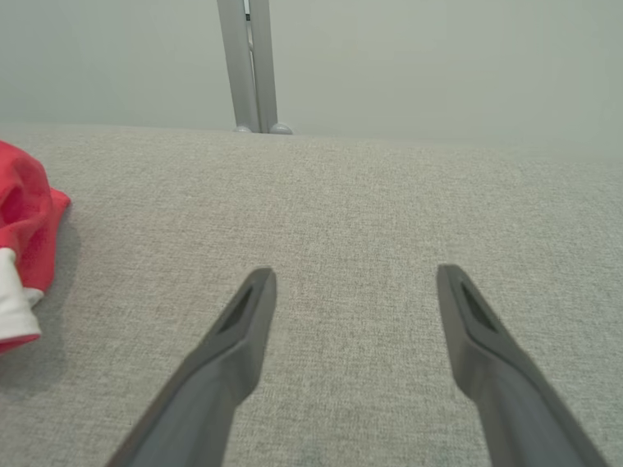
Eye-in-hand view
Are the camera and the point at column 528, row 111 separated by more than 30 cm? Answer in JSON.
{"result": true}
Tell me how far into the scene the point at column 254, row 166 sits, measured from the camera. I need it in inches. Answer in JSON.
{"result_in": 12.7}
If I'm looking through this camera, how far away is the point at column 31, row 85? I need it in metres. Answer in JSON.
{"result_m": 0.726}
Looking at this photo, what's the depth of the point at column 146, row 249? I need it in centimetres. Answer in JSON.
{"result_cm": 23.3}
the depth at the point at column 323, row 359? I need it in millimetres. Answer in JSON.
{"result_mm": 174}
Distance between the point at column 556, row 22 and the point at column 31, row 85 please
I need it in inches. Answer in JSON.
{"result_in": 33.7}
